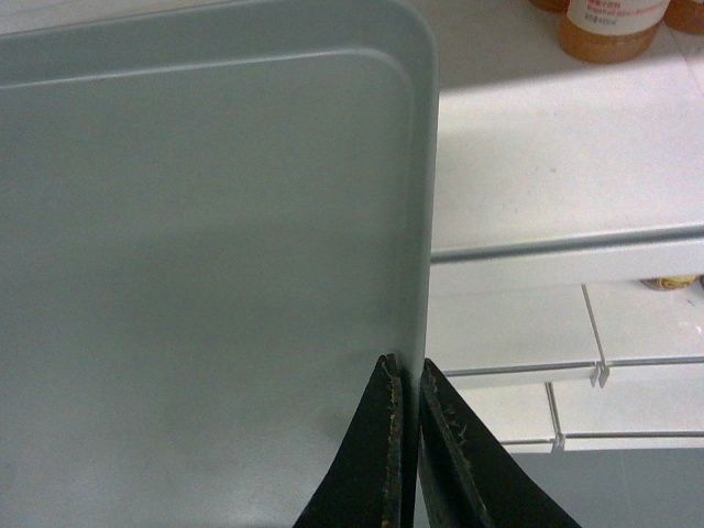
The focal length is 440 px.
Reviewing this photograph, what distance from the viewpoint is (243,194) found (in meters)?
0.134

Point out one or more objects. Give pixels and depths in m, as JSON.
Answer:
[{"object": "shelf", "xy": [550, 144], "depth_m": 0.279}, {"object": "tray", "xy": [199, 276], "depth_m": 0.125}]

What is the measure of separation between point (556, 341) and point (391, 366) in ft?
1.606

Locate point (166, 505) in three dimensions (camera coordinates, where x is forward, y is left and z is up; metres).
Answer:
(0.104, 0.046, -0.056)

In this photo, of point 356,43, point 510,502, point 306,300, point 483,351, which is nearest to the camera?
point 510,502

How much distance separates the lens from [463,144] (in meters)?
0.291

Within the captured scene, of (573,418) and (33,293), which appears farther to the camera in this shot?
(573,418)

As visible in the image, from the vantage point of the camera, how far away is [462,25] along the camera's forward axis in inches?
13.94

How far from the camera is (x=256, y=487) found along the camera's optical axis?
102 millimetres

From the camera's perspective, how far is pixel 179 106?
15.4 cm

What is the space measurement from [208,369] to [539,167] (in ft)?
0.772

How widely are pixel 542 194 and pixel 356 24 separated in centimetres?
16.5

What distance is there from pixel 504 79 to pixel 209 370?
0.971ft

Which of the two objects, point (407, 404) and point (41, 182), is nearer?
point (407, 404)

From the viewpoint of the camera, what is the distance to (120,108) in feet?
0.522

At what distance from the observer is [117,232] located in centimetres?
13.6

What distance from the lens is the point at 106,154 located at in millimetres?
151

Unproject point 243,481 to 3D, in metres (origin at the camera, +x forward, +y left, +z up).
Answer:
(0.103, 0.028, -0.049)
